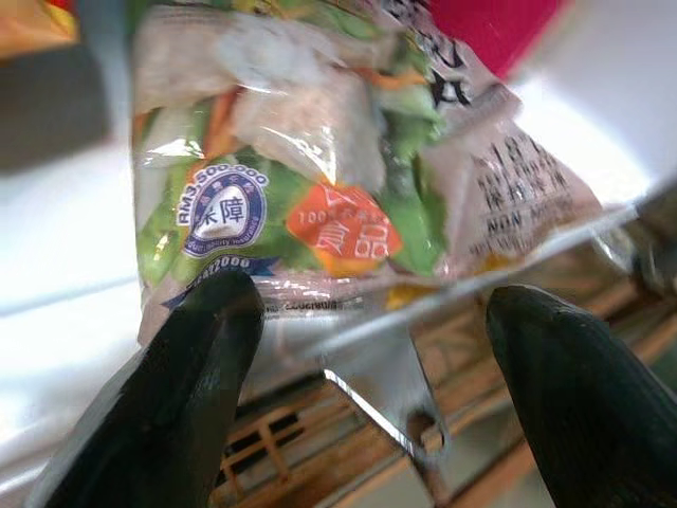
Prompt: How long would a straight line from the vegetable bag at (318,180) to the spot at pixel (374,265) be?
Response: around 27mm

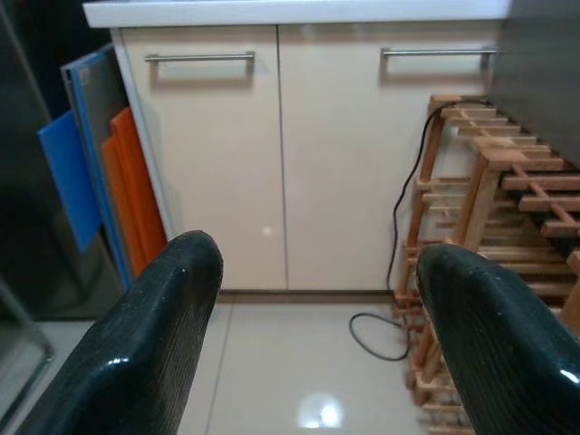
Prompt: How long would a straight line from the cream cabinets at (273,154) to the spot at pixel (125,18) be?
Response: around 354mm

